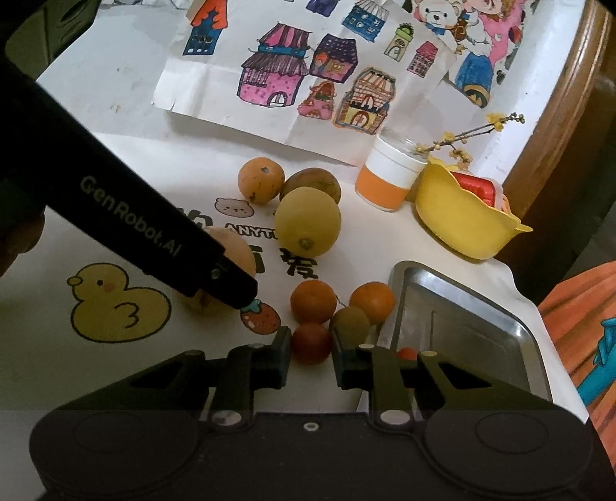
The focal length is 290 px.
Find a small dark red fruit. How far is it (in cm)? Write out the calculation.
Position in the image: (311, 343)
Edge pixels: (310, 322), (312, 365)
Apparent size = √((312 - 310)² + (365 - 322)²) = 43 px
True size ≈ 2.3 cm
Depth = focal length × true size / apparent size = 290 × 2.3 / 43 = 15.5 cm
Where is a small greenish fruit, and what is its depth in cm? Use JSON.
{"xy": [350, 322], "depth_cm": 17.4}
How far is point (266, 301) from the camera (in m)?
0.192
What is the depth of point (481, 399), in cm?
5.7
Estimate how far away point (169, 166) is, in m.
0.273
